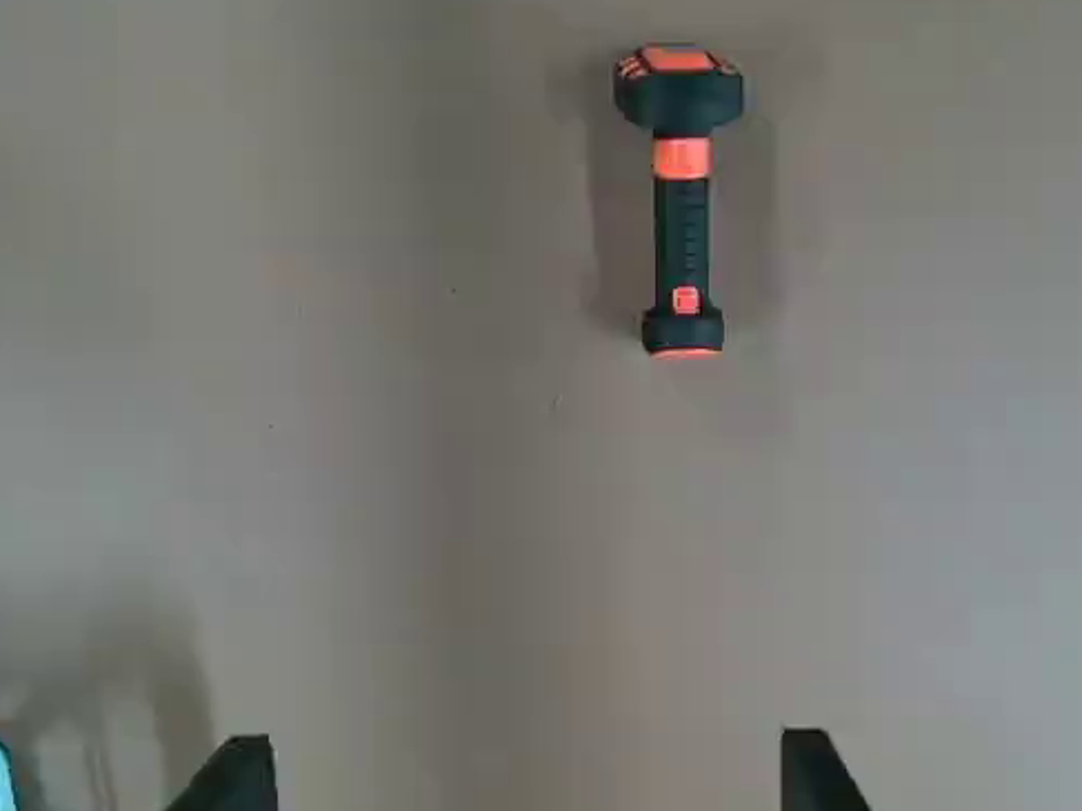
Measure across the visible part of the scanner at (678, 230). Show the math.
True span ≈ 17.8 cm
Edge pixels: (678, 45), (678, 356)
Span in pixels = 356 - 45 = 311 px
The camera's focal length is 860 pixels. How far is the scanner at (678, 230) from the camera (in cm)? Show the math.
Distance = focal length · true span / span in pixels = 860 · 17.8 / 311 = 49.2 cm
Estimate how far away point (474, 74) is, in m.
0.54
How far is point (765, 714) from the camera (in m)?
0.61
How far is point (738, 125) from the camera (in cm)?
54.6
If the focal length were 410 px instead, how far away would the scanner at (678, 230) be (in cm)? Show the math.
Distance = focal length · true span / span in pixels = 410 · 17.8 / 311 = 23.5 cm
